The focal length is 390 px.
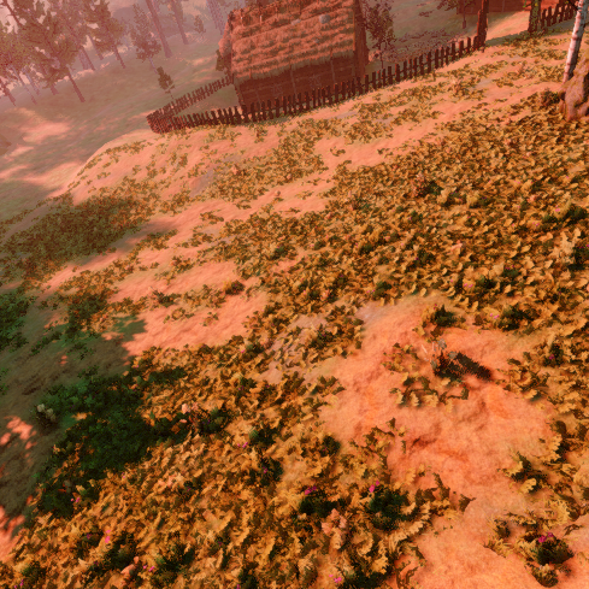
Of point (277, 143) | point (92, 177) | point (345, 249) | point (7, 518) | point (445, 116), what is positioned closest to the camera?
point (7, 518)

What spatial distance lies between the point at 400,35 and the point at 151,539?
186ft

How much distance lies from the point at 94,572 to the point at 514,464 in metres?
7.16

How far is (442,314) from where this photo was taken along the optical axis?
853cm

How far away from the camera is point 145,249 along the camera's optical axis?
67.2 feet

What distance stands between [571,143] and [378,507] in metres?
14.7

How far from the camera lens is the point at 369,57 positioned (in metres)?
47.0

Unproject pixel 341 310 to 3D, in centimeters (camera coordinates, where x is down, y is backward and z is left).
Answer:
(46, -1049, -125)

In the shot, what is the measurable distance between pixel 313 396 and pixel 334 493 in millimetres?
2327

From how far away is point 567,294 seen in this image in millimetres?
7856

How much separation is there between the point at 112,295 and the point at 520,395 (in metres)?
16.1

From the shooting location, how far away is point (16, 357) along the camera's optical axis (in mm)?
15189

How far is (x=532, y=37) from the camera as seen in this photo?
1184 inches

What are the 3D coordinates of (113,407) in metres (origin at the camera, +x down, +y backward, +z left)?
(3.33, -10.84, 5.29)

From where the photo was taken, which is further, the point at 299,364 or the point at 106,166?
the point at 106,166

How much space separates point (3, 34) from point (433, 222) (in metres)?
69.9

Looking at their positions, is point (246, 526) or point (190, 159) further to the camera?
point (190, 159)

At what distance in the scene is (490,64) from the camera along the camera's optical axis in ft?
91.5

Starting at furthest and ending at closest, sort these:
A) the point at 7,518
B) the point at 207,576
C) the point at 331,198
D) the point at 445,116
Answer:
the point at 445,116, the point at 331,198, the point at 7,518, the point at 207,576

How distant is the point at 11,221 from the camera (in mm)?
31395

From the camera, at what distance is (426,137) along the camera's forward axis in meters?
21.6

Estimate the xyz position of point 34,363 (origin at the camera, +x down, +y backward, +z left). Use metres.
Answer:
(2.70, -14.46, 10.13)
